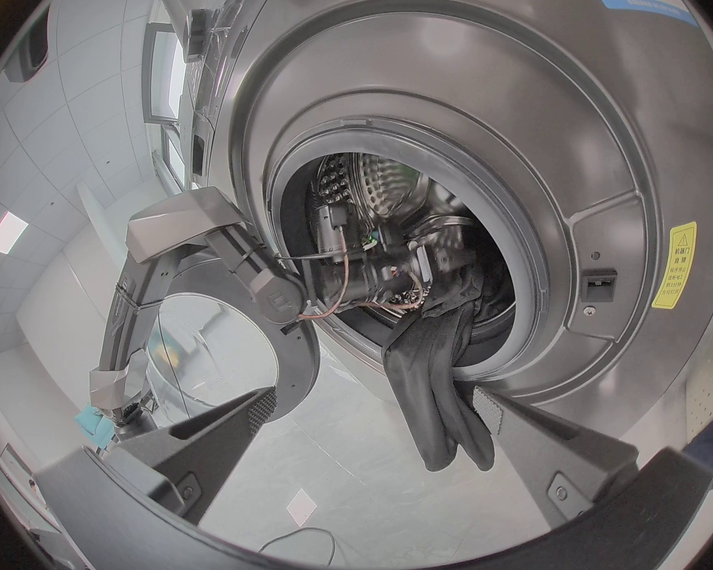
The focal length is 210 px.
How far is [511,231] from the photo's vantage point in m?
0.098

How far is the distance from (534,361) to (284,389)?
0.442 metres

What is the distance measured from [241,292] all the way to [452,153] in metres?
0.350

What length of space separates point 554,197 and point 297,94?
0.178 meters

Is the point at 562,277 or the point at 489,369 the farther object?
the point at 489,369

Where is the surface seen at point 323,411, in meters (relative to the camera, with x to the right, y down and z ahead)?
(-0.104, 0.390, 0.596)

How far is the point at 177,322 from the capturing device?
0.327m

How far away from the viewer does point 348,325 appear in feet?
1.173

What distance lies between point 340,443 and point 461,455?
306 mm

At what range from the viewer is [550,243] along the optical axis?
3.52 inches

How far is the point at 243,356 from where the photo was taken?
0.370 metres

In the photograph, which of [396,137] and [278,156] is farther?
[278,156]

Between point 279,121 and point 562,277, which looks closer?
point 562,277

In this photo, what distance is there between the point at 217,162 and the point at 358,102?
234 mm

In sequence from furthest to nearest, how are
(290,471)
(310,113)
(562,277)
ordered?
1. (290,471)
2. (310,113)
3. (562,277)

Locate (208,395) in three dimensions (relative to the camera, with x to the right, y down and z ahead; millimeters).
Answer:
(-333, 246, 388)

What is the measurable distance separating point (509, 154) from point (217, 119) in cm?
27.1

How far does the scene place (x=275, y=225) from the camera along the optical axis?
261mm

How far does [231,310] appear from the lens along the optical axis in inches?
13.29

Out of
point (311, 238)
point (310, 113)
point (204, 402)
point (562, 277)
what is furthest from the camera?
point (204, 402)

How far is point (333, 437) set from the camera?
511 millimetres

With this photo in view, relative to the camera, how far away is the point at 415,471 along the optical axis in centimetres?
35.4

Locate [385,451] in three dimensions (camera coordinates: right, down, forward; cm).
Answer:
(6.3, 39.4, 42.3)
